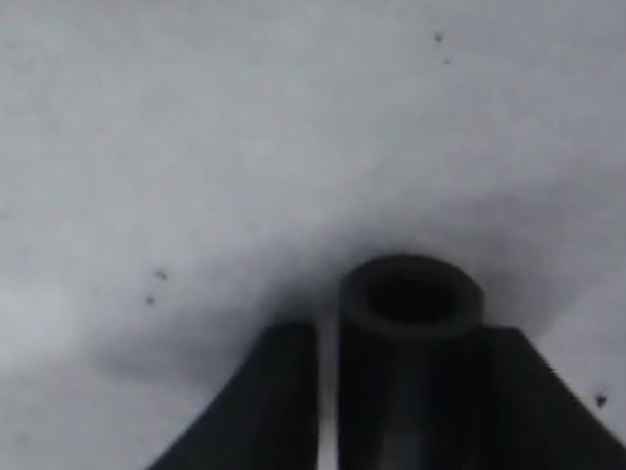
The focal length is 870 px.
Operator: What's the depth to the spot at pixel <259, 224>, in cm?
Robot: 11.4 centimetres.
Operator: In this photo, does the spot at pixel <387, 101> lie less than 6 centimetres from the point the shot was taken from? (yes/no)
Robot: No.
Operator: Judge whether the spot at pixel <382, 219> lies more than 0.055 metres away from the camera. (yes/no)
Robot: Yes.
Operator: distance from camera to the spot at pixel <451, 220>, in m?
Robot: 0.118 metres.
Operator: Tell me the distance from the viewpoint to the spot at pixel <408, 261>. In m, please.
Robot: 0.117 metres.
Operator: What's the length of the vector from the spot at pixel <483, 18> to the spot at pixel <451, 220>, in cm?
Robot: 2.8 centimetres.
